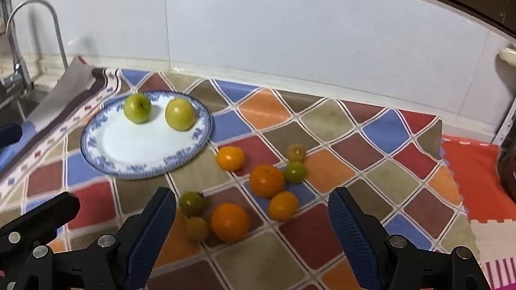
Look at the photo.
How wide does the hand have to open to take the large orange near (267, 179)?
Best guess: 41 mm.

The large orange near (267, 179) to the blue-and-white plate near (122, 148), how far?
About 224 mm apart.

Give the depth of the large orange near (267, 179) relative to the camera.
284 mm, roughly.

